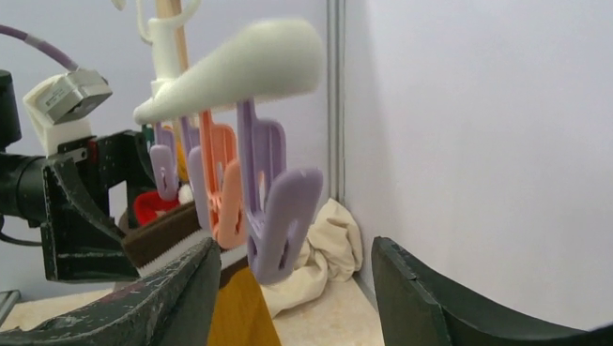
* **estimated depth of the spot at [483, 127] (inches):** 19.8
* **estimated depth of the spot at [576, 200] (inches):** 15.2
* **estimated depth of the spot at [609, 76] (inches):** 13.7
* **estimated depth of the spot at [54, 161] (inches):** 11.6
